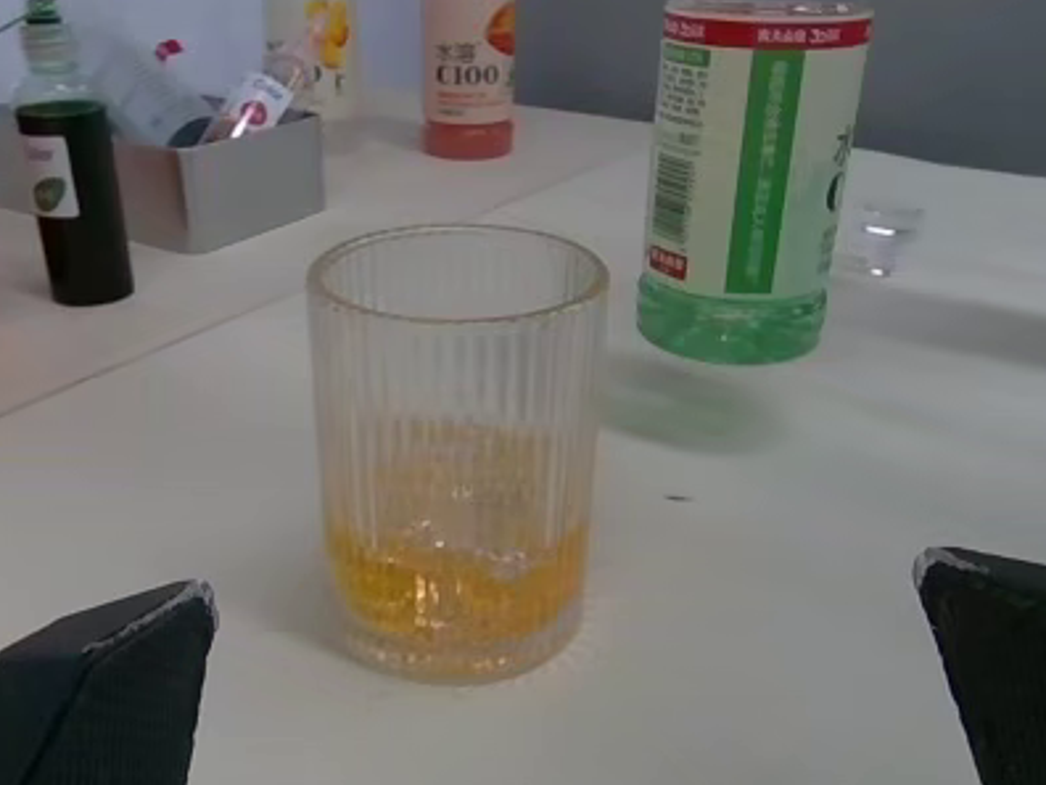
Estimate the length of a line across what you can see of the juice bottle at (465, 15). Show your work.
Real size ≈ 5.9 cm
Opposite edges: (423, 15), (513, 15)
Size in the image = 513 - 423 = 90 px
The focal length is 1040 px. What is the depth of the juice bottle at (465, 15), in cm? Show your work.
Distance = focal length × real size / size in the image = 1040 × 5.9 / 90 = 68.2 cm
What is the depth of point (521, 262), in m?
0.26
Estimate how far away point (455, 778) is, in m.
0.23
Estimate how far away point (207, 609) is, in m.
0.10
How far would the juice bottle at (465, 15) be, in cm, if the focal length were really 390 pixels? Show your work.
Distance = focal length × real size / size in the image = 390 × 5.9 / 90 = 25.6 cm
